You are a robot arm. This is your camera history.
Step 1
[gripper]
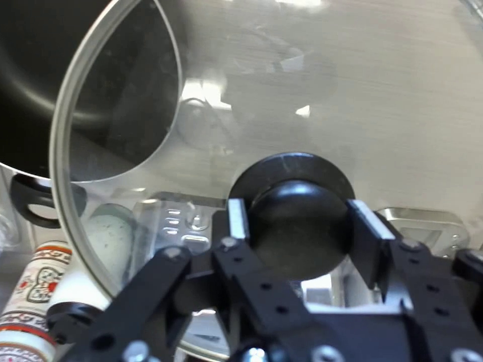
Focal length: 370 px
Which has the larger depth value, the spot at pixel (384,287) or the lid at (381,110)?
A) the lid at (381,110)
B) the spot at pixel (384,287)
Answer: A
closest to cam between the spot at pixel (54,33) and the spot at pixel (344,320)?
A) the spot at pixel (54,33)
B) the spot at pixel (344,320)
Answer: B
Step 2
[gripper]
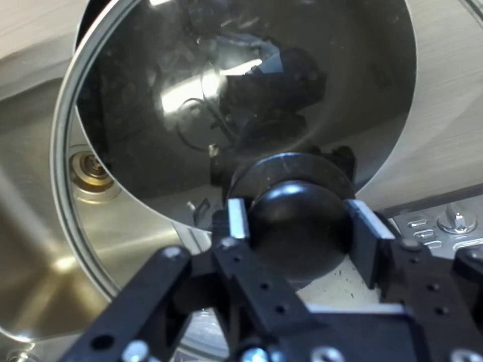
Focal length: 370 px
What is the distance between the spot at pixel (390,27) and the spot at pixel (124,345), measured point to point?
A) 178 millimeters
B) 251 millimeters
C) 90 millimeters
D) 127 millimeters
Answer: A
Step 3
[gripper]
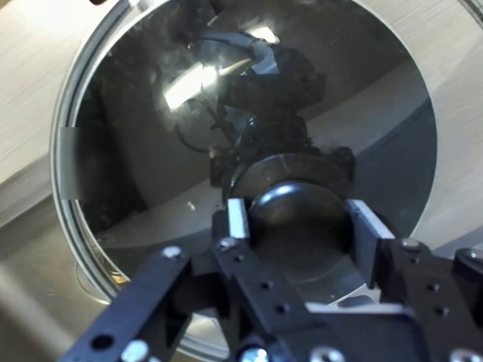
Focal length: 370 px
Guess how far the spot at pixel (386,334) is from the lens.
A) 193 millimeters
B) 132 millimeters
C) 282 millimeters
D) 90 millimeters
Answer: D
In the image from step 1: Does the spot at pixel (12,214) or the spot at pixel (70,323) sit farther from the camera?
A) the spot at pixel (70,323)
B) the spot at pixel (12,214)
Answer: B
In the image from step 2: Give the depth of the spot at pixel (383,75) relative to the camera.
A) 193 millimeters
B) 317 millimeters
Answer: A
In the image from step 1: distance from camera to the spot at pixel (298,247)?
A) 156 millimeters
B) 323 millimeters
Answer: A
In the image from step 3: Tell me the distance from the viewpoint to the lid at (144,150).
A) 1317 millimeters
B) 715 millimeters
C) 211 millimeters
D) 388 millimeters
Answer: C
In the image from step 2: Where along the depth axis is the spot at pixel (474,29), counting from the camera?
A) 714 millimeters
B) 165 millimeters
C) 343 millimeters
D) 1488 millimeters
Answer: C
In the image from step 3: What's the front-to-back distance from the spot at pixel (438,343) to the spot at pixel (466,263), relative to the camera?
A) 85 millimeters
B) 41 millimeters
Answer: B
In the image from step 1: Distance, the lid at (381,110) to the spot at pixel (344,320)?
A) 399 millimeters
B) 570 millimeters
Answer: A
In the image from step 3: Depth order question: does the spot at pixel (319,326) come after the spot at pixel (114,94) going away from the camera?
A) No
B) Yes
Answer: A
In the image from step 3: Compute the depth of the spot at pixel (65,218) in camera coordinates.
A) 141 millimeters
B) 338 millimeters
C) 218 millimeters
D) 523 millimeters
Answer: C
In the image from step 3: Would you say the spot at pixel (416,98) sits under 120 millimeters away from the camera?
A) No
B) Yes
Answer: A
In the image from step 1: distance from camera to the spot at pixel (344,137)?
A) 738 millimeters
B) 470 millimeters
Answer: B
